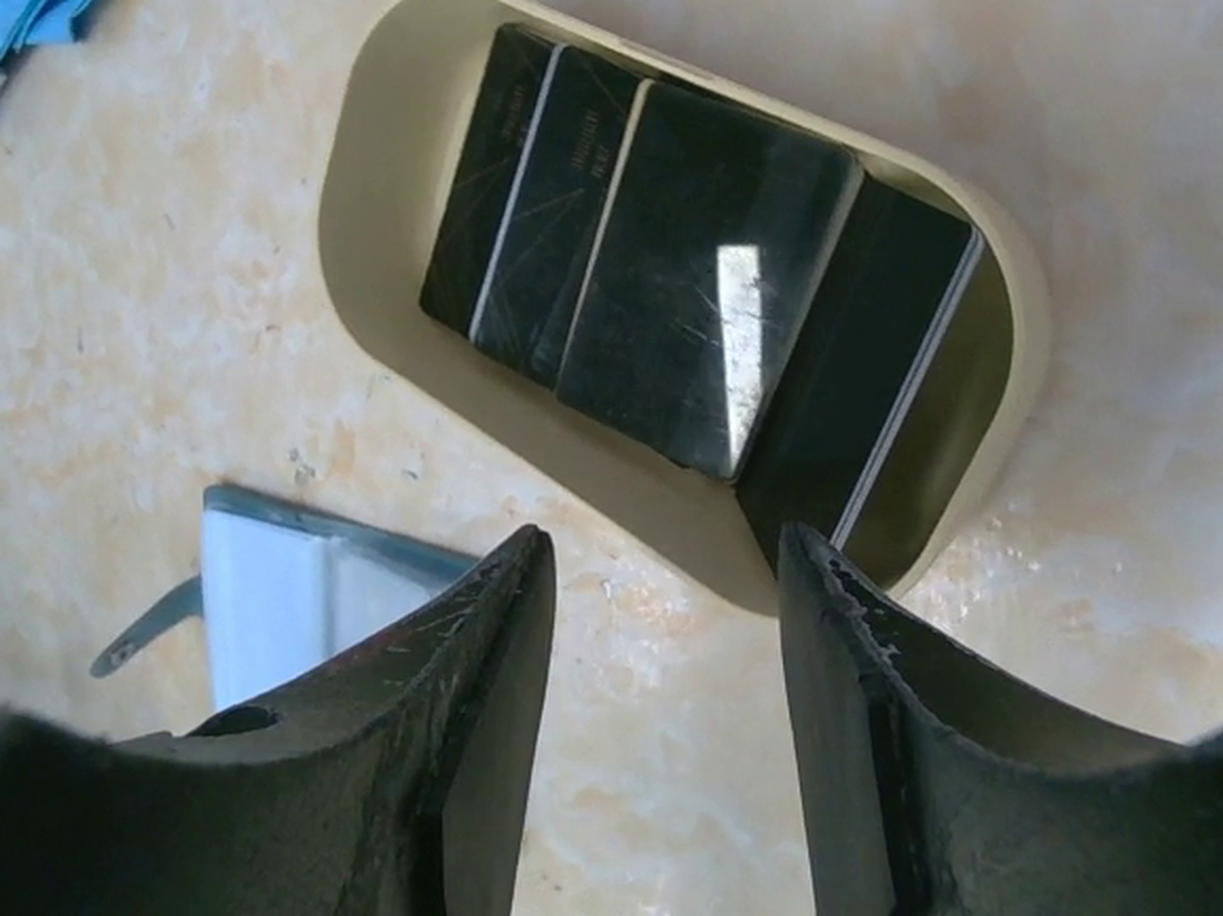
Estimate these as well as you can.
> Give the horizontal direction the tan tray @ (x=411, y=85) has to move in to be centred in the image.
right
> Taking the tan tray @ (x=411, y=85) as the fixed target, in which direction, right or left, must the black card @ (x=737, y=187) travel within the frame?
left
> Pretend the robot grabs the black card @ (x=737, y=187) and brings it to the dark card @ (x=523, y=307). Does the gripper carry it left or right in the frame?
left
